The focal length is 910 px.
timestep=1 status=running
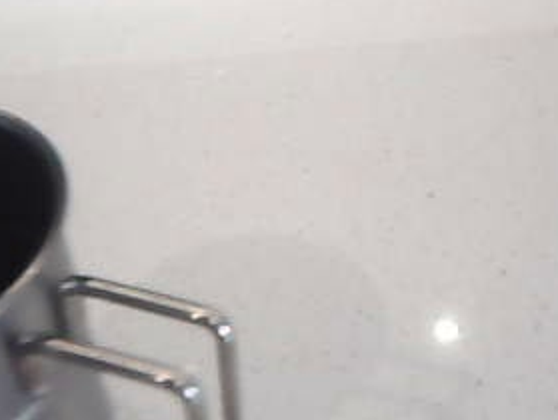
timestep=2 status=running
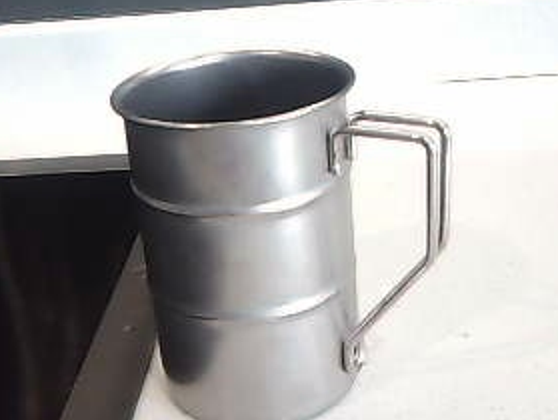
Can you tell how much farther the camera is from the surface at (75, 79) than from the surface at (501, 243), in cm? 21.6 cm
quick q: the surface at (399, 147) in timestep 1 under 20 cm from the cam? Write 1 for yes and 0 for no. 0
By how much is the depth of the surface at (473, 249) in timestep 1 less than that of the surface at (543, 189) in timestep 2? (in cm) 15.0 cm
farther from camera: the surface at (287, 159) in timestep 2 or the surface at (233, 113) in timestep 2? The surface at (233, 113) in timestep 2
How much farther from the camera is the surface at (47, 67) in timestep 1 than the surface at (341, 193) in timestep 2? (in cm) 12.0 cm
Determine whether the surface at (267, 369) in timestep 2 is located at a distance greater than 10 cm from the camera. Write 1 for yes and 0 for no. 1
